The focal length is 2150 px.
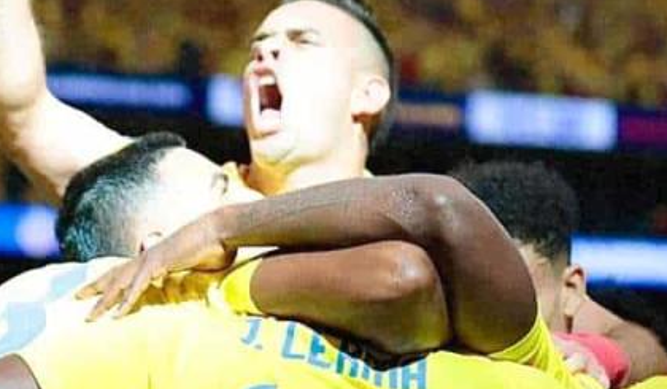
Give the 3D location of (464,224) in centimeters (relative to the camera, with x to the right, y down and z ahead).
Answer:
(17, 4, 276)

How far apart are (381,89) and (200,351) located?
121cm

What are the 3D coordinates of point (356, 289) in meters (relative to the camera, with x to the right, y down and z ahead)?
(0.03, 0.12, 2.75)

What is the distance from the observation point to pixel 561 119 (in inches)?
501

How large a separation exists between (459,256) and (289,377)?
10.6 inches

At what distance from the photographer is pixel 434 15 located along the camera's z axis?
14232mm

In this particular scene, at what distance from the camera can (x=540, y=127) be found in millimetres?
12638

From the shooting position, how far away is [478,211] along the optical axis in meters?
2.79

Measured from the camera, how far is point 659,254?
13.0 metres

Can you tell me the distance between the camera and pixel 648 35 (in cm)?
1445

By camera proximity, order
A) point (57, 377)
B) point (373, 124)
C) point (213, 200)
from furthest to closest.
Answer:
point (373, 124) > point (213, 200) > point (57, 377)

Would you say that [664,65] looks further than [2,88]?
Yes

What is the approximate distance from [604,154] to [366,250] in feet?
33.6

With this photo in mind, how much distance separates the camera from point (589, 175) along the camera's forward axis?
13146 mm

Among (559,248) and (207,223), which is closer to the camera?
(207,223)

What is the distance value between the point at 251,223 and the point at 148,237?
38cm

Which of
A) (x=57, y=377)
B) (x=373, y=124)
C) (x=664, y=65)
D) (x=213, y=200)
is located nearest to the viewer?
(x=57, y=377)

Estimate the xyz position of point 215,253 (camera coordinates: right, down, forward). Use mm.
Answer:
(-159, 79, 2889)

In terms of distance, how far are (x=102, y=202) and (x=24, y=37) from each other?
819mm

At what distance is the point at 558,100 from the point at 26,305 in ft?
32.8

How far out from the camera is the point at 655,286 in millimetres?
12964

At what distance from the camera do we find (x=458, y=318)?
283 centimetres

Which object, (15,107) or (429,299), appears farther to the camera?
(15,107)
